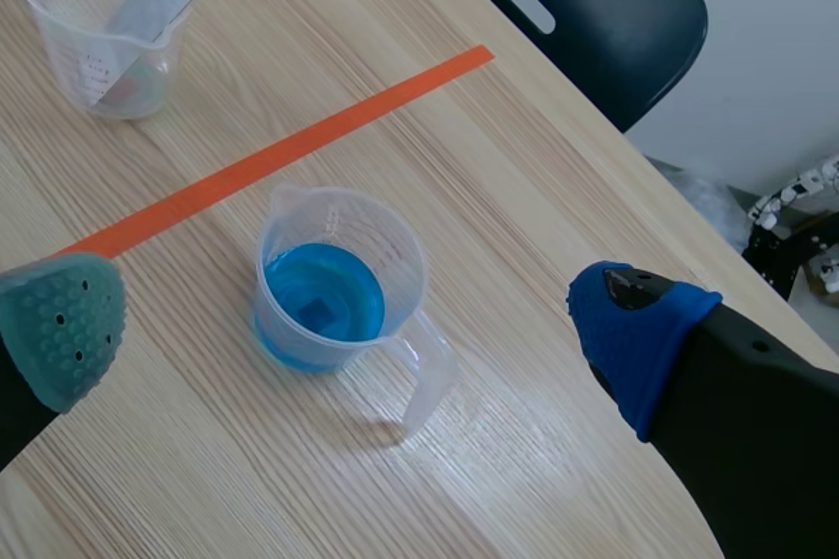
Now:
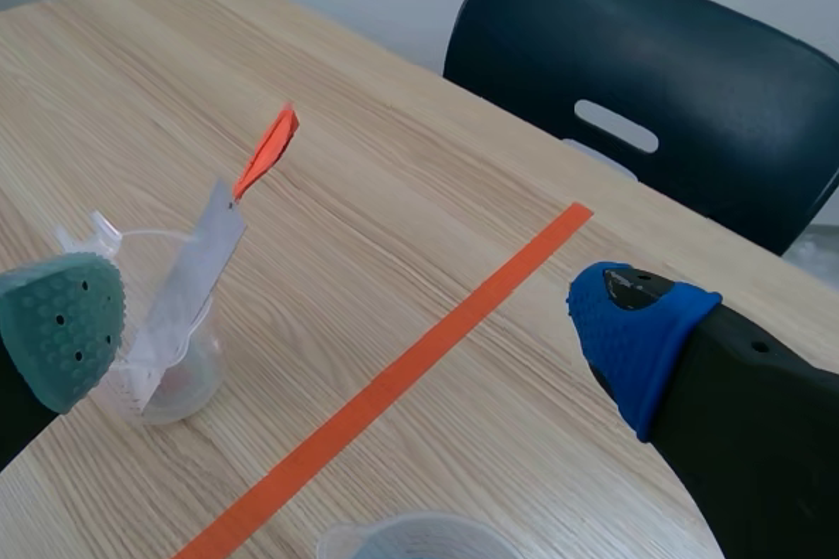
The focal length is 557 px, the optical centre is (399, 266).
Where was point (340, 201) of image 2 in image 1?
out of view
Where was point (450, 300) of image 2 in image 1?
[369, 89]
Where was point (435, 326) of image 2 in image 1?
[354, 105]
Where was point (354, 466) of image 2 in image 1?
[277, 188]
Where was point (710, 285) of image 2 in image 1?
[564, 133]
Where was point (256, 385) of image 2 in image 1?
[198, 112]
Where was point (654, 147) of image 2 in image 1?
[550, 29]
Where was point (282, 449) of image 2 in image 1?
[218, 163]
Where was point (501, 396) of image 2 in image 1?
[397, 167]
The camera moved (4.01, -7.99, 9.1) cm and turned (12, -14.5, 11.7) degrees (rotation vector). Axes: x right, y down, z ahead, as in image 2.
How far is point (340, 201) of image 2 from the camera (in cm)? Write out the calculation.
Match in image 1: out of view, so can't triangulate
Estimated depth ≈ 46.6 cm
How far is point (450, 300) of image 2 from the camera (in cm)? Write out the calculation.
Match in image 1: (369, 89)
Lens distortion: small
With the camera's turn undone = (369, 89) rotated by (-12, 14.5, -11.7) degrees = (486, 205)
Shift in y = 205 − 300 = -95 px
Pixels from centre = 205 − 266 = -61 px
Depth = (focal length × move down − pixels from centre × move ahead) ÷ shift = (557 × (-7.99) − (-61) × 9.1) ÷ (-95) = (-4450.43 − (-555.1)) ÷ (-95) = -3895.33 ÷ (-95) = 41.0 cm
